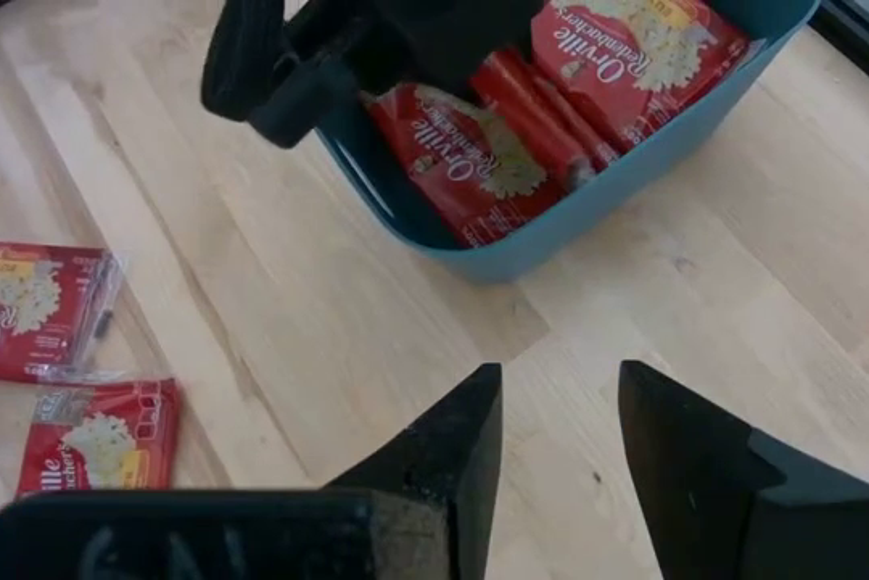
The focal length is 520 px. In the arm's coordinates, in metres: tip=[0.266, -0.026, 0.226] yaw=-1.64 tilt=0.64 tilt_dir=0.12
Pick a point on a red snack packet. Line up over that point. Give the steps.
Red snack packet: at (103, 429)
Where the gripper would land: (573, 418)
Error right in the image ~ -0.318 m
Error up in the image ~ -0.009 m
Image right, in the arm's axes = (cos(yaw), sin(yaw)) = (cos(-1.64), sin(-1.64)) = (-0.069, -0.998)
Image up, in the arm's axes = (-sin(yaw), cos(yaw)) = (0.998, -0.069)
Move = error right * image right + error up * image up = -0.318 * (-0.069, -0.998) + (-0.009) * (0.998, -0.069) = (0.013, 0.318) m
Target = tip + move = (0.266, -0.026) + (0.013, 0.318) = (0.279, 0.292) m
Length of the move = sqrt(0.013**2 + 0.318**2) = 0.318 m
Lined up already (within 0.02 m)? 0.318 >= 0.02, so no
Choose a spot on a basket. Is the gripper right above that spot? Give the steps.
Basket: at (760, 23)
Where the gripper would land: (573, 418)
Error right in the image ~ 0.119 m
Error up in the image ~ 0.229 m
Image right, in the arm's axes = (cos(yaw), sin(yaw)) = (cos(-1.64), sin(-1.64)) = (-0.069, -0.998)
Image up, in the arm's axes = (-sin(yaw), cos(yaw)) = (0.998, -0.069)
Move = error right * image right + error up * image up = 0.119 * (-0.069, -0.998) + 0.229 * (0.998, -0.069) = (0.220, -0.135) m
Target = tip + move = (0.266, -0.026) + (0.220, -0.135) = (0.486, -0.161) m
Length of the move = sqrt(0.220**2 + (-0.135)**2) = 0.258 m
Lined up (within 0.02 m)? 0.258 >= 0.02, so no
